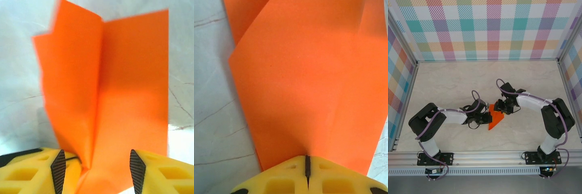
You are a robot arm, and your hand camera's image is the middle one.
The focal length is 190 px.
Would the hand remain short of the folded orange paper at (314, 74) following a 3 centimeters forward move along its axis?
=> no
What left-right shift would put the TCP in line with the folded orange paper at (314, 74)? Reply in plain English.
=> With respect to the gripper tips, the lateral displacement of the folded orange paper at (314, 74) is 0.3 centimeters to the right.
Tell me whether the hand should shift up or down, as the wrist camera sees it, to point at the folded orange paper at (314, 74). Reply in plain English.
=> For the jaws to point directly at the folded orange paper at (314, 74), the camera frame direction is up.
